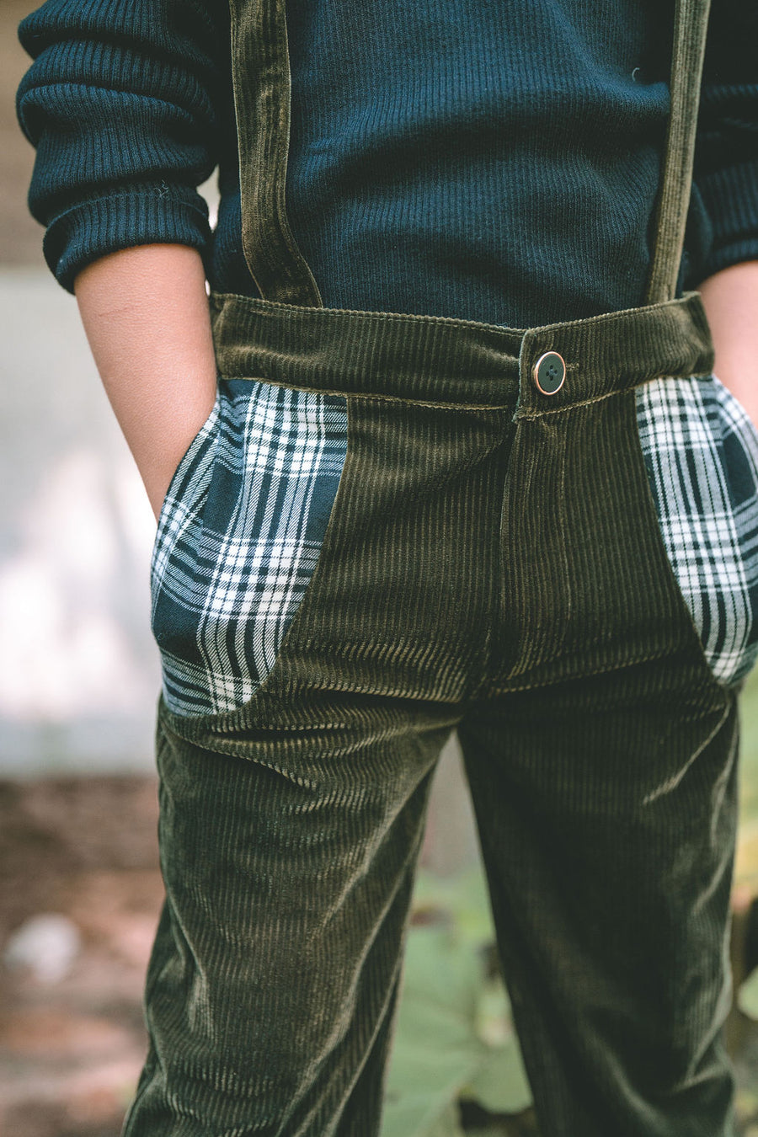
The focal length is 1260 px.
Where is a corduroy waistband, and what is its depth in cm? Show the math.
Position in the image: (456, 354)
Opposite edges: (217, 347), (712, 357)
Apparent size = sqrt((712 - 217)**2 + (357 - 347)**2) = 495 px
Physical size ~ 23.8 cm
Depth = focal length * physical size / apparent size = 1260 * 23.8 / 495 = 60.6 cm
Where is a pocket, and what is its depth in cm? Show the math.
Position in the image: (242, 539)
Opposite edges: (190, 714), (288, 389)
Apparent size = sqrt((288 - 190)**2 + (714 - 389)**2) = 339 px
Physical size ~ 16.2 cm
Depth = focal length * physical size / apparent size = 1260 * 16.2 / 339 = 60.2 cm
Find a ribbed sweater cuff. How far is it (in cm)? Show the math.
Position in the image: (122, 229)
Opposite edges: (43, 246), (207, 210)
Apparent size = sqrt((207 - 43)**2 + (246 - 210)**2) = 168 px
Physical size ~ 8.2 cm
Depth = focal length * physical size / apparent size = 1260 * 8.2 / 168 = 61.5 cm
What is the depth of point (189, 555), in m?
0.601
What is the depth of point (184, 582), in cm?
60.1
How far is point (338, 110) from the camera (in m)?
0.614
